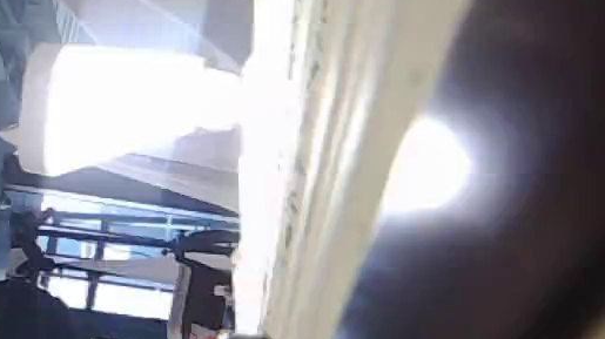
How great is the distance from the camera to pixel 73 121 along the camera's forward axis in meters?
0.32

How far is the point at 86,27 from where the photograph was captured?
2.57 metres

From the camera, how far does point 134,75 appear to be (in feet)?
1.24

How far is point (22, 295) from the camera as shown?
14.086 feet

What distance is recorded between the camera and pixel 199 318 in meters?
3.66

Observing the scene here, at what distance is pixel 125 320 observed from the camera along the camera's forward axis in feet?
16.02
